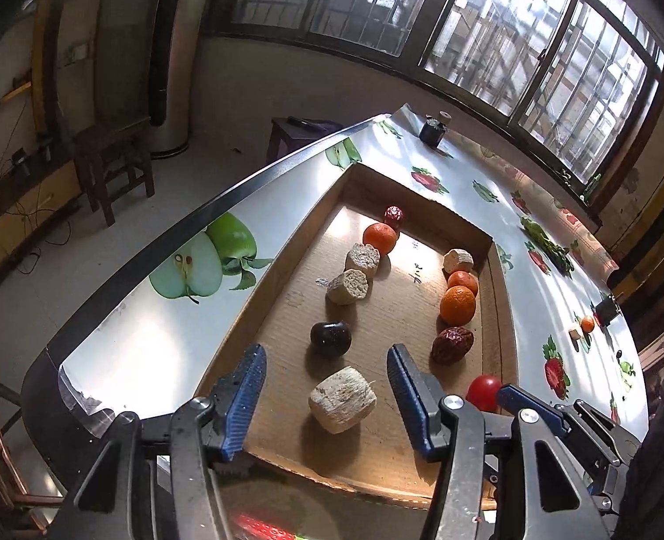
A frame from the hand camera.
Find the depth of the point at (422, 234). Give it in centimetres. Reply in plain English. From the lens, the point at (422, 234) is about 30.7 centimetres away.
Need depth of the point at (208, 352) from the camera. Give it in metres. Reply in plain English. The estimated depth of the point at (208, 352) from the camera is 0.153 metres.
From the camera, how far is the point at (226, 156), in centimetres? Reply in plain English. From the viewpoint of this photo, the point at (226, 156) is 162.0 centimetres away.
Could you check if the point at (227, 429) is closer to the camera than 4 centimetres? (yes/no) no
